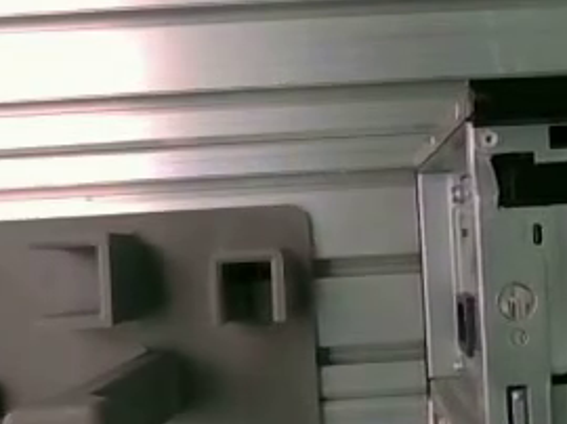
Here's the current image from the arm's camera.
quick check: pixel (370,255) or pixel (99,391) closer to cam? pixel (99,391)
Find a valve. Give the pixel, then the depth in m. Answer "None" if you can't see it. None
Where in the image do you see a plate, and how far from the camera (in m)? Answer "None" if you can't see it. (74,341), 0.379 meters
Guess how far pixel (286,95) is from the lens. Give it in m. 0.384 meters
